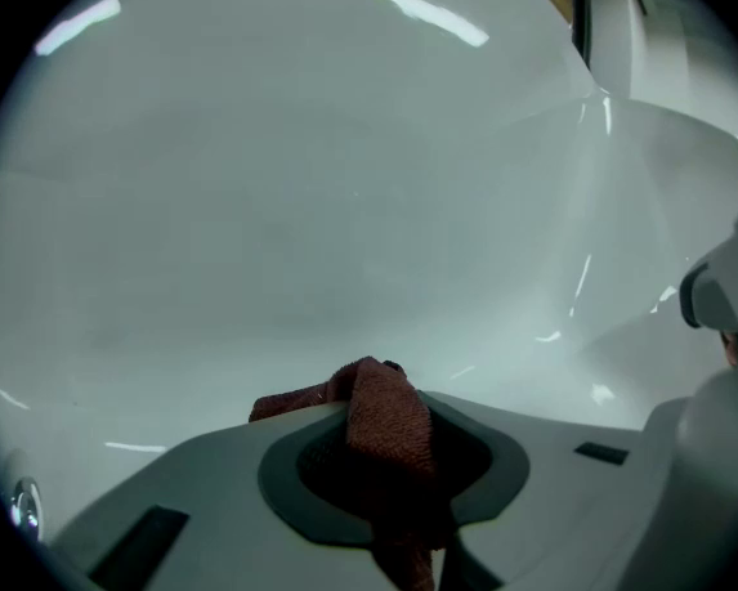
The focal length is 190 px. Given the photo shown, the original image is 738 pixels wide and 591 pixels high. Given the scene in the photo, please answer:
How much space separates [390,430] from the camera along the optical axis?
0.065 m

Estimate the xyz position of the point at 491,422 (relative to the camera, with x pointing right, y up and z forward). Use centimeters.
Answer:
(4.3, -4.6, 5.3)

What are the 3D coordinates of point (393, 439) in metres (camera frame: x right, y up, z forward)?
(0.008, -0.055, 0.062)

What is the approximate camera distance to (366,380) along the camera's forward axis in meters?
0.086

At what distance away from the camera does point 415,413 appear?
0.233 ft

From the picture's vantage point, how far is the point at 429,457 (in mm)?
60

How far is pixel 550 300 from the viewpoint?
17.4cm

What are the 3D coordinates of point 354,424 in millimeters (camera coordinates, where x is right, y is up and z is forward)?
(-6, -50, 67)

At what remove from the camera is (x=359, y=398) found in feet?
0.252

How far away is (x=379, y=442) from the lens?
62 mm

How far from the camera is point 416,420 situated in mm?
69

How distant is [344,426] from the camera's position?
67 mm
